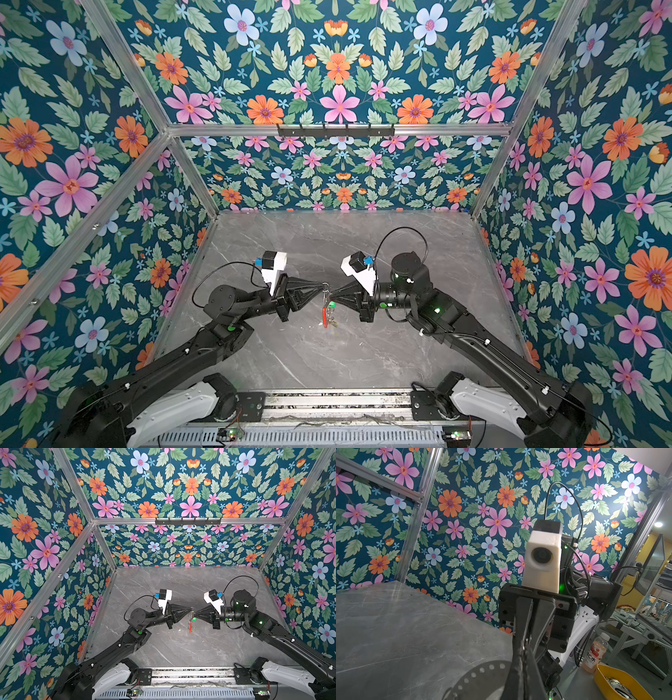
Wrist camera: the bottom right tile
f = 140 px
**The length of the bottle seen at column 594, row 654 is what?**
Around 18.2 cm long.

